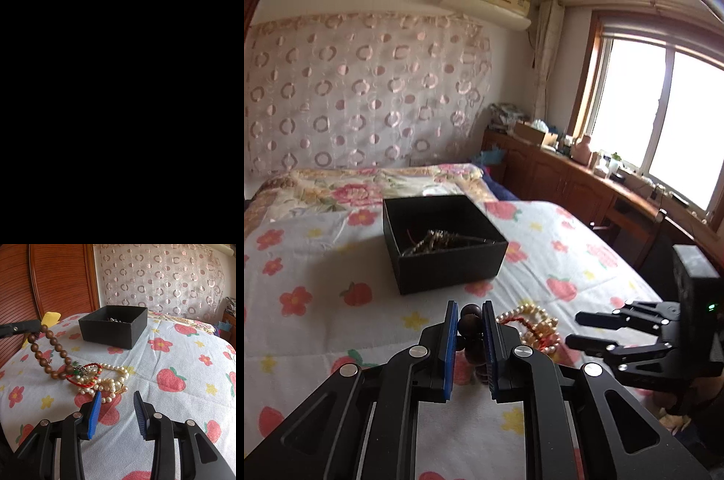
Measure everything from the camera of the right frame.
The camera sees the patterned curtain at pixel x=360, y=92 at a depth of 138 cm.
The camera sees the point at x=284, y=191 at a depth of 76 cm.
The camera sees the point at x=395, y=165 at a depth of 195 cm.
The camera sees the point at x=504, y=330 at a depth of 9 cm.
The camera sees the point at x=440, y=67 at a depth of 157 cm.
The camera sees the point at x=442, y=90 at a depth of 173 cm.
